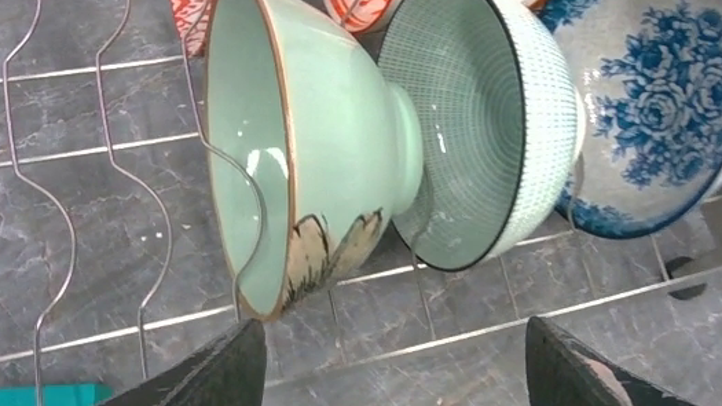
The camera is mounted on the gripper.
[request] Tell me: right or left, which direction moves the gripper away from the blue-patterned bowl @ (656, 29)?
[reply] Left
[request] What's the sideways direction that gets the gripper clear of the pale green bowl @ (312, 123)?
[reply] Right
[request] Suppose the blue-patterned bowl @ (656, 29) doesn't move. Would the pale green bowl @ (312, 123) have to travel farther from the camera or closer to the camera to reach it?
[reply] Farther
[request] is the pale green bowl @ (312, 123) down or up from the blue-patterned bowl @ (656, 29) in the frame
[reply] Down
